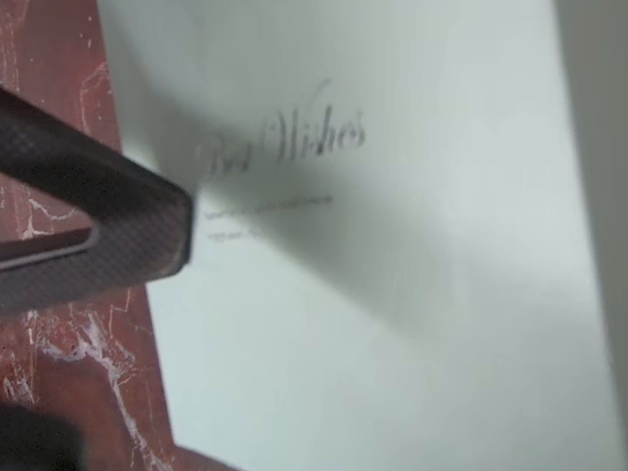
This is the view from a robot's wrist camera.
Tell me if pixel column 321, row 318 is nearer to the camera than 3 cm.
No.
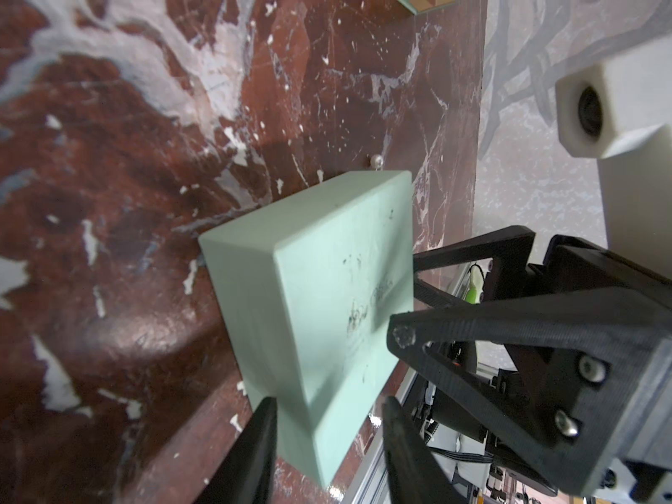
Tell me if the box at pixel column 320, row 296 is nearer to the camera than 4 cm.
No.
